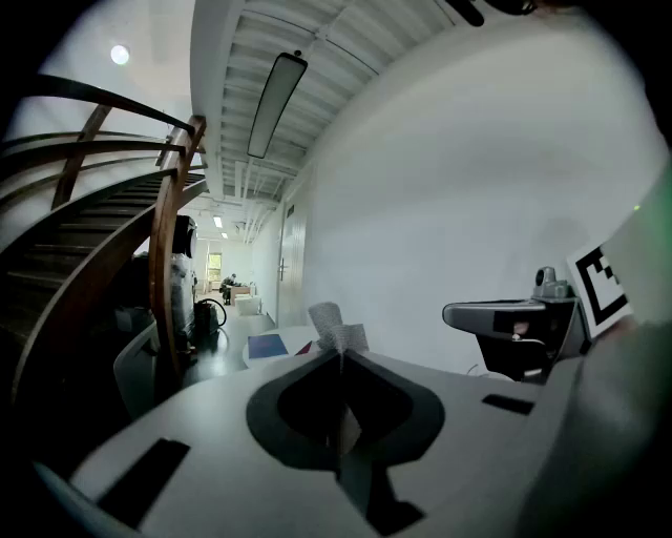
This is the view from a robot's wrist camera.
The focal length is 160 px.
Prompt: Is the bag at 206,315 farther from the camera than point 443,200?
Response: yes

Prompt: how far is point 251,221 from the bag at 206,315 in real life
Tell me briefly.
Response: roughly 2.53 m

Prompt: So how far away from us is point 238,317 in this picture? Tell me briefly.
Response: Around 2.93 m.

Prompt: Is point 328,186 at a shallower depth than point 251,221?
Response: yes

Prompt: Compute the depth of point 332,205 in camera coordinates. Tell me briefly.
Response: 1.13 m, roughly.

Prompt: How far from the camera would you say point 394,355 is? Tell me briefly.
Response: Roughly 0.64 m from the viewpoint.

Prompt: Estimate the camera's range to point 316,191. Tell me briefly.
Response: Around 1.37 m.

